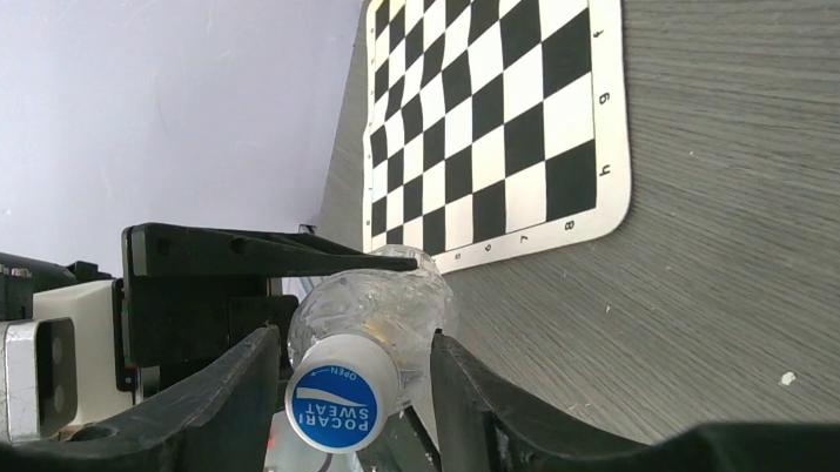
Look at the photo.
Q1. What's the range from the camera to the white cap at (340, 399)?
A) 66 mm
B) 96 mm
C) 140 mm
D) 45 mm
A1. C

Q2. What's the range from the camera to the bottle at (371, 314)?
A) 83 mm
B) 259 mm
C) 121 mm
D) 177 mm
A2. D

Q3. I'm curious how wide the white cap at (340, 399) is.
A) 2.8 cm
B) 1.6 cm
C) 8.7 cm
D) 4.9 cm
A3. A

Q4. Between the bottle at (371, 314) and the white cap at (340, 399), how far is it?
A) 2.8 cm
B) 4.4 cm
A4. B

